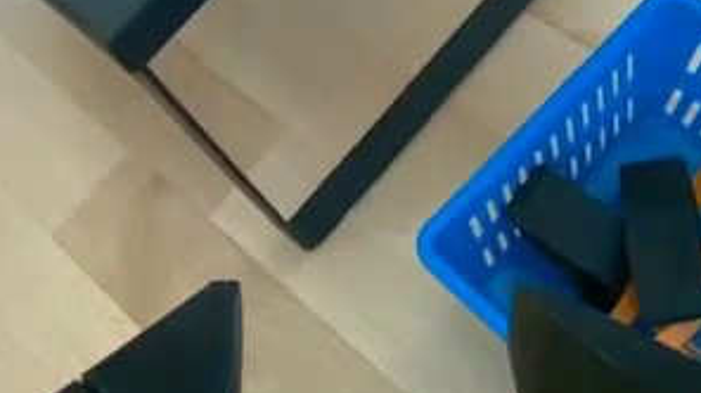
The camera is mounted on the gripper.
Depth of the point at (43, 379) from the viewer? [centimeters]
Approximately 28.6 cm.

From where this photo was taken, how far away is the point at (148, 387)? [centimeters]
Approximately 7.1 cm.

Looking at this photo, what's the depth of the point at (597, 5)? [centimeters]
Approximately 29.7 cm.

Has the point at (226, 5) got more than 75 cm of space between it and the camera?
No.

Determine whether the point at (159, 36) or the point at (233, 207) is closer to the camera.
The point at (159, 36).

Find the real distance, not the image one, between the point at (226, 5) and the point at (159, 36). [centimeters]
Approximately 18.6 cm.

